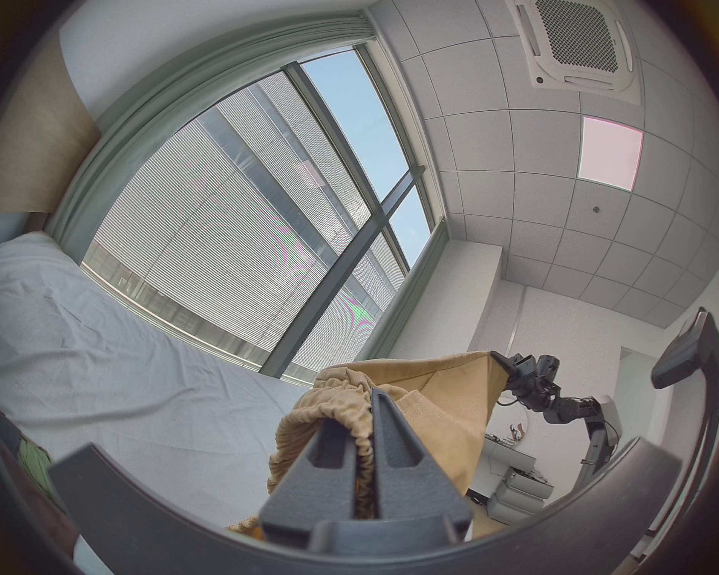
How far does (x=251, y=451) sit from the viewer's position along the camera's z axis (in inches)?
18.49

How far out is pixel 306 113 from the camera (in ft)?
3.62

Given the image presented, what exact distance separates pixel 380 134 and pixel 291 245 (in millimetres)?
1444

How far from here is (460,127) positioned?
1.42 metres

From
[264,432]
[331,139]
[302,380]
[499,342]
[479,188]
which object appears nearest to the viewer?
[264,432]

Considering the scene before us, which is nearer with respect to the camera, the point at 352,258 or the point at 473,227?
the point at 352,258

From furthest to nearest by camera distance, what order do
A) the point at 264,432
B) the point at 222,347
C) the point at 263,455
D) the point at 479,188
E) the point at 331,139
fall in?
the point at 479,188 → the point at 331,139 → the point at 222,347 → the point at 264,432 → the point at 263,455

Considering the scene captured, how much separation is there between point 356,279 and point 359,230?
1.474 feet

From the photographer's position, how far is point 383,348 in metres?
2.06

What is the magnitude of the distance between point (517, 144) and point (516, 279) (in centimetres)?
199.3

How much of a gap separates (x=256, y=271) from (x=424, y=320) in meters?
1.86

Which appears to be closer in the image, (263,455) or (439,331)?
(263,455)

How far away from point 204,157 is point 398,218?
70.92 inches

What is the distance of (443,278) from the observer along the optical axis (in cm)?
247.2

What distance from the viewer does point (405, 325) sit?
2.31 metres

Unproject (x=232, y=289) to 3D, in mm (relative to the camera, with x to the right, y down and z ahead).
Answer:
(-773, 8, 1079)

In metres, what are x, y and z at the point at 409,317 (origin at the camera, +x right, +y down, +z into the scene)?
(0.600, 0.360, 2.339)

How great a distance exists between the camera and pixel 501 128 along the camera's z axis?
1190mm

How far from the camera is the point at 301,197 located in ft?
4.19

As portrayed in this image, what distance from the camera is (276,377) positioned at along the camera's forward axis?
1302mm

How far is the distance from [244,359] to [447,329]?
1.98 metres

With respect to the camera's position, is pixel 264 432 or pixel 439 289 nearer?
pixel 264 432

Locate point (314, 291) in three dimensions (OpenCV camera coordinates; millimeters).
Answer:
(-359, 30, 1563)
